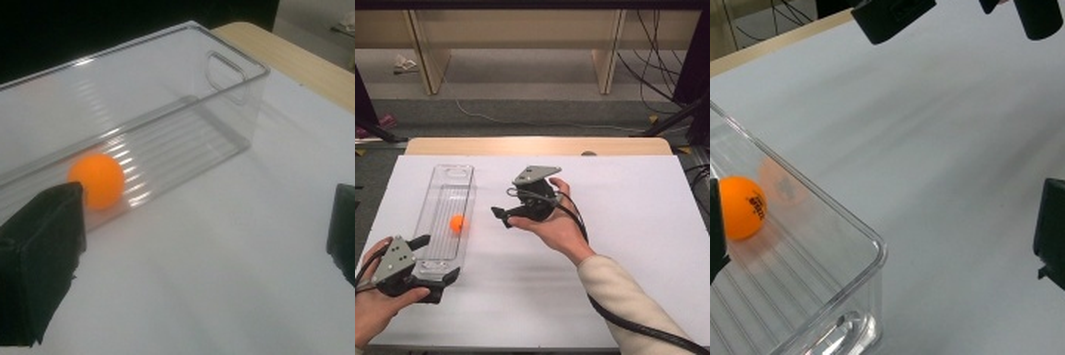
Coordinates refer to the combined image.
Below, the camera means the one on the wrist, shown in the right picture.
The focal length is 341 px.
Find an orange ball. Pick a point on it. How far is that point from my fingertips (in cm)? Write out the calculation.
Where the fingertips would meet: at (881, 190), depth ≈ 11.4 cm
Orange ball: at (741, 207), depth ≈ 21.0 cm
Ahead = object depth - fingertip depth = 21.0 - 11.4 = 9.6 cm
Right of the fingertips ≈ -7.8 cm
Down from the fingertips ≈ 1.7 cm
Distance = √(ahead² + right² + down²) = √(9.6² + (-7.8)² + 1.7²) = 12.5 cm
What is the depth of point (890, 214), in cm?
24.1
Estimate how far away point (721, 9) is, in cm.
125.5
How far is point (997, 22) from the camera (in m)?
0.50
